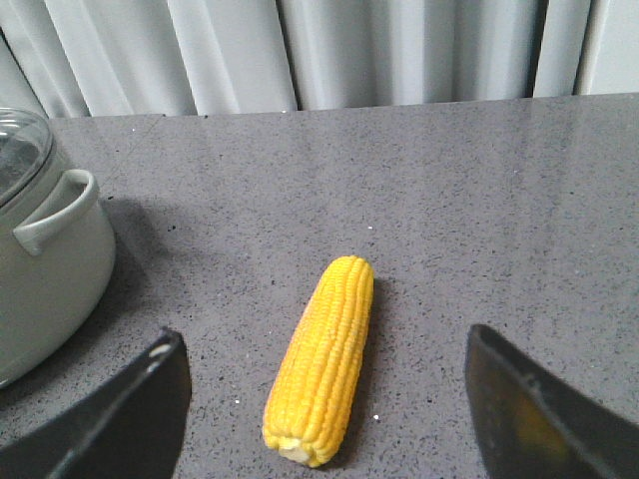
Prompt: tcp to the corn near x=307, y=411 along the approach axis, how far
(in centimetres)
Response: About 12.7 cm

Prompt: Using the camera on my hand, how far up or down is the corn from where I point? (in centimetres)
Response: 12.5 cm down

Prompt: Where is the corn left-right relative to the gripper fingers, and how far? (in centimetres)
Response: 0.8 cm to the left

